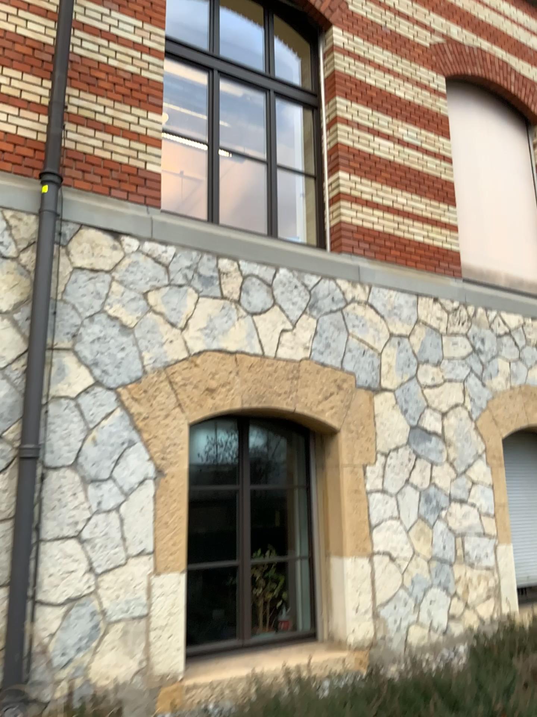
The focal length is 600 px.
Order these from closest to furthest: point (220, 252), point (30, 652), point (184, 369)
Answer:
point (30, 652) → point (184, 369) → point (220, 252)

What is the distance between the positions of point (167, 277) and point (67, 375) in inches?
40.4

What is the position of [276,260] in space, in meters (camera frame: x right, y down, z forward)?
(0.08, -0.73, 4.85)

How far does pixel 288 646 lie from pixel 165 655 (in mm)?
1184

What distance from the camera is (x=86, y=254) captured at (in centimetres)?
404

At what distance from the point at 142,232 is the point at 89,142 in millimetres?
742

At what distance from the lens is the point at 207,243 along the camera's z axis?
4.55 meters

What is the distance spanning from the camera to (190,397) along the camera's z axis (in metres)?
4.19

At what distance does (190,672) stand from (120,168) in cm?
357

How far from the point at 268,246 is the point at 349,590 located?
2762mm

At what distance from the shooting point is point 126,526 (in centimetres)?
377

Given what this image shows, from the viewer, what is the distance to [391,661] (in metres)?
3.14

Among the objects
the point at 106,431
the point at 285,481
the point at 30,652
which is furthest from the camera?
the point at 285,481

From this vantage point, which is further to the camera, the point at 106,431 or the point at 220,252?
the point at 220,252

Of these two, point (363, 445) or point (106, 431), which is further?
point (363, 445)

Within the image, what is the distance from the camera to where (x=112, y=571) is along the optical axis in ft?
12.0

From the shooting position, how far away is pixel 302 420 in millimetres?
4738

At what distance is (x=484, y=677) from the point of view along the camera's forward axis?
9.38ft

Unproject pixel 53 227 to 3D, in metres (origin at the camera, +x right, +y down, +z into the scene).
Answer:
(-1.42, -0.82, 3.96)

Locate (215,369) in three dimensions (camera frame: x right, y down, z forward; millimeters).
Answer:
(-376, 137, 4332)

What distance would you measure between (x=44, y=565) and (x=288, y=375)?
2.14 m

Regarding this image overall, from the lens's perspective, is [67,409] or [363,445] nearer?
[67,409]

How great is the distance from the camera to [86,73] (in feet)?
14.4
